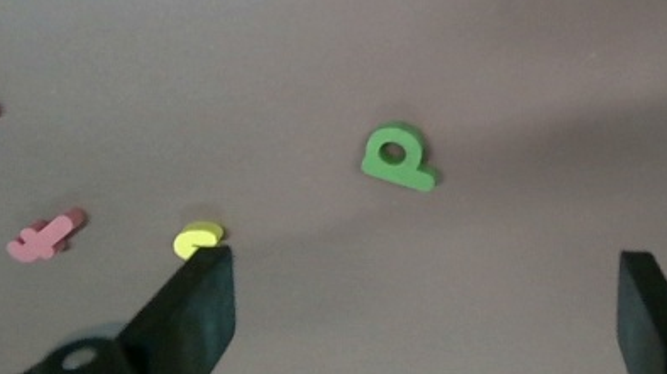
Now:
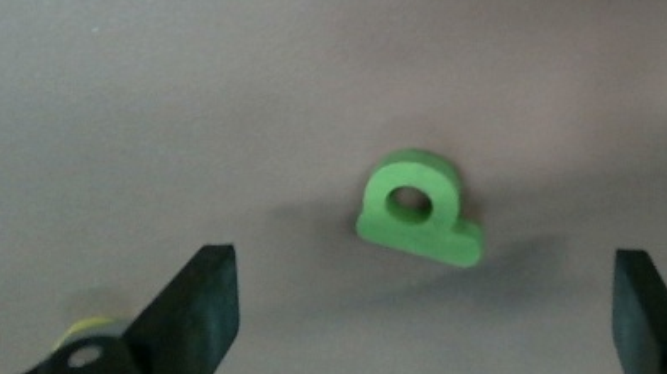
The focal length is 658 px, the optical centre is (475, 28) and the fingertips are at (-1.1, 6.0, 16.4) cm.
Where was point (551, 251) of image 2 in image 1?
[477, 184]
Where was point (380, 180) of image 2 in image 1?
[375, 138]
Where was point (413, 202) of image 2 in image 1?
[395, 152]
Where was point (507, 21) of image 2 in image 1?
[450, 48]
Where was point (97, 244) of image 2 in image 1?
[204, 176]
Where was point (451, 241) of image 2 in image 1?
[417, 175]
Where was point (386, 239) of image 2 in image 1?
[379, 173]
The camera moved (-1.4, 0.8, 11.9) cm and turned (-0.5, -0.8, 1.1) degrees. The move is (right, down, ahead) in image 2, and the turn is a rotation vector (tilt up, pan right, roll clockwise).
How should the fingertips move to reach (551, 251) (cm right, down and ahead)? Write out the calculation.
Same point in image 1: (477, 184)
Lens distortion: small
Without the rotation = (477, 184) rotated by (0.5, 0.8, -1.1) degrees = (489, 178)
Parallax in y = 178 - 251 = -73 px
Pixels from centre = 178 - 28 = 150 px
Depth = (focal length * move down - pixels from centre * move ahead) / parallax = (658 * 0.8 - 150 * 11.9) / (-73) = (526.4 - 1785) / (-73) = -1258.6 / (-73) = 17.2 cm
Right of the camera = (x - centre x) * depth / focal length = (551 - 475) * 17.2 / 658 = 2.0 cm
Down from the camera = (y - centre y) * depth / focal length = (251 - 28) * 17.2 / 658 = 5.8 cm
Offset = (right, down, depth) - fingertips = (2.0, 5.8, 17.2) - (-1.1, 6.0, 16.4) = (3.1, -0.2, 0.8) cm
Between the fingers? maybe
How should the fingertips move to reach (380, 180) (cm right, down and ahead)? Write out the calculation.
Same point in image 1: (375, 138)
Lens distortion: small
Without the rotation = (375, 138) rotated by (0.5, 0.8, -1.1) degrees = (387, 134)
Parallax in y = 134 - 180 = -46 px
Pixels from centre = 134 - 28 = 106 px
Depth = (focal length * move down - pixels from centre * move ahead) / parallax = (658 * 0.8 - 106 * 11.9) / (-46) = (526.4 - 1261.4) / (-46) = -735 / (-46) = 16.0 cm
Right of the camera = (x - centre x) * depth / focal length = (380 - 475) * 16.0 / 658 = -2.3 cm
Down from the camera = (y - centre y) * depth / focal length = (180 - 28) * 16.0 / 658 = 3.7 cm
Offset = (right, down, depth) - fingertips = (-2.3, 3.7, 16.0) - (-1.1, 6.0, 16.4) = (-1.2, -2.3, -0.4) cm
Between the fingers? no
